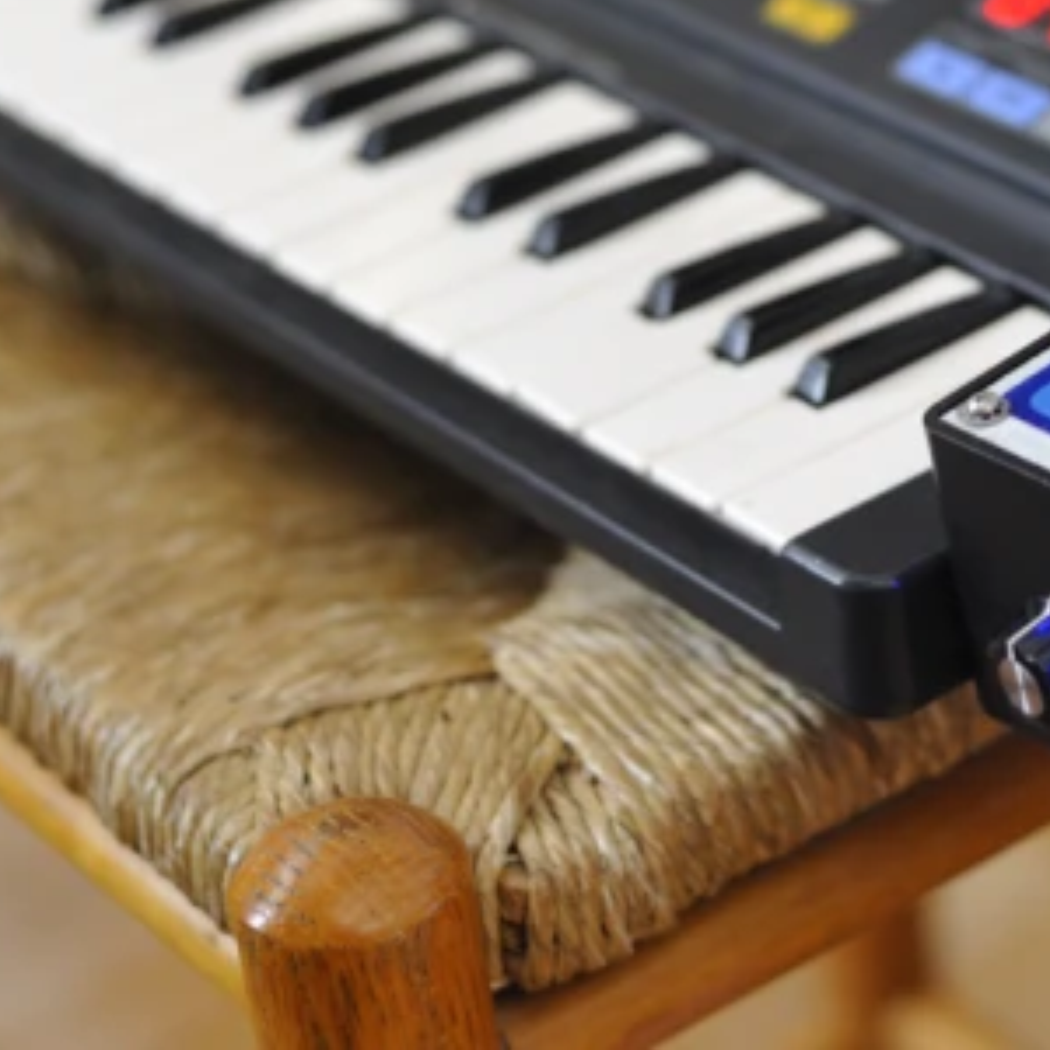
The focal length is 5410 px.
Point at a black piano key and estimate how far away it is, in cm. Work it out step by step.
Position in the image: (894, 348)
Opposite edges: (796, 393), (1009, 295)
Span in the image = sqrt((1009 - 796)^2 + (393 - 295)^2) = 234 px
Actual span: about 4.7 cm
Depth = focal length * actual span / span in the image = 5410 * 4.7 / 234 = 108.7 cm
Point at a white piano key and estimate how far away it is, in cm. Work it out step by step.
Position in the image: (659, 344)
Opposite edges: (516, 397), (890, 236)
Span in the image = sqrt((890 - 516)^2 + (397 - 236)^2) = 407 px
Actual span: about 8.3 cm
Depth = focal length * actual span / span in the image = 5410 * 8.3 / 407 = 110.3 cm
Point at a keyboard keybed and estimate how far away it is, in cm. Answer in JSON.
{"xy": [418, 173], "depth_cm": 118.5}
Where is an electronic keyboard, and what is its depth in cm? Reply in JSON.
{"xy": [495, 89], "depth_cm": 121.9}
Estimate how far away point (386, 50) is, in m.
1.247
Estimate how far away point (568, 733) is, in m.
1.071
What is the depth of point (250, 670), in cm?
110.5
